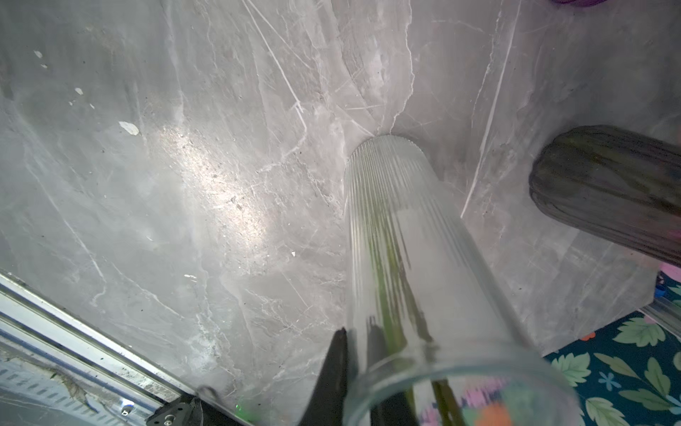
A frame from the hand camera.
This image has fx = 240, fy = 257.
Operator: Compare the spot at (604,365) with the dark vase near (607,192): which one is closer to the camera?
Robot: The dark vase near (607,192).
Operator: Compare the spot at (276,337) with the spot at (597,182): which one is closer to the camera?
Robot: The spot at (597,182).
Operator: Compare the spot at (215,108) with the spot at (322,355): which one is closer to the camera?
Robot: The spot at (215,108).
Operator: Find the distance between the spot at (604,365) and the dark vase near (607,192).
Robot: Roughly 0.450 m.
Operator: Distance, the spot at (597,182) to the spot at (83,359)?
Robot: Roughly 0.581 m.
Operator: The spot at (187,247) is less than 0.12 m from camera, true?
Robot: No.
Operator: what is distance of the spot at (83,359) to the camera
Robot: Roughly 0.281 m.
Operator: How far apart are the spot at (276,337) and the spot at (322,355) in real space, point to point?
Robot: Roughly 0.080 m.
